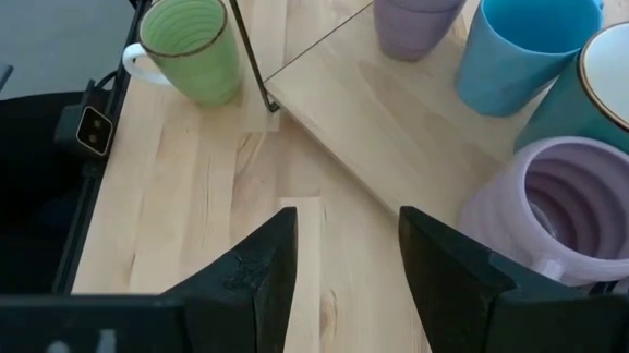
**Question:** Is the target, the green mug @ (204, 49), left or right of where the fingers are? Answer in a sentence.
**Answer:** To reach the green mug @ (204, 49), the hand has to go left.

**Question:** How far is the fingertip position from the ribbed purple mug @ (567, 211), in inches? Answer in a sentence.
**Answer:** The gap between the jaw tips and the ribbed purple mug @ (567, 211) is about 9 inches.

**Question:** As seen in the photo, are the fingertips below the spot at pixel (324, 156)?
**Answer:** Yes.

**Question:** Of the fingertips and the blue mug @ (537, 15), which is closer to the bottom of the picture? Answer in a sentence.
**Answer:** The fingertips are nearer the bottom of the picture than the blue mug @ (537, 15).

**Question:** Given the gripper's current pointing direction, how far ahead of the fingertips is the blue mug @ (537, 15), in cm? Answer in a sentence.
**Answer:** The approach-axis offset between the TCP and the blue mug @ (537, 15) is 24 centimeters.

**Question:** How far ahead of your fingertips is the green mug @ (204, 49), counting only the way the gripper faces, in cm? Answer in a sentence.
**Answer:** Depth-wise, along the approach, the green mug @ (204, 49) lies in front of the fingers by 25 centimeters.

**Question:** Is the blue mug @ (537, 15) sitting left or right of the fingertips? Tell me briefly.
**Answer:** Measured against the claw, the blue mug @ (537, 15) lies right.

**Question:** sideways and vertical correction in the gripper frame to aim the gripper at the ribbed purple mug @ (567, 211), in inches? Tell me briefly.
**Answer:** You'd move 7 inches right and 3 inches down.

